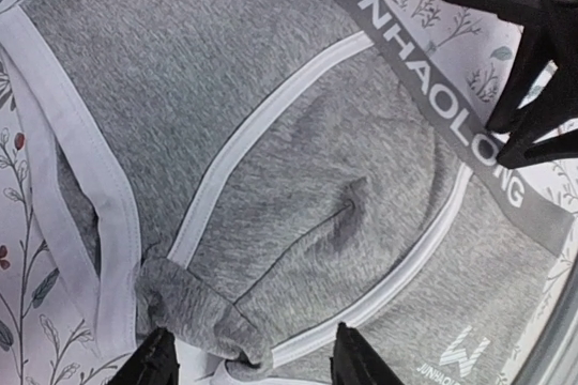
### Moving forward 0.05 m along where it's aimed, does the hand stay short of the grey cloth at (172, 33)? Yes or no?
yes

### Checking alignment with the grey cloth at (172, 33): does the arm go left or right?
left

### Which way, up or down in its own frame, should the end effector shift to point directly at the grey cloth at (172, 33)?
up

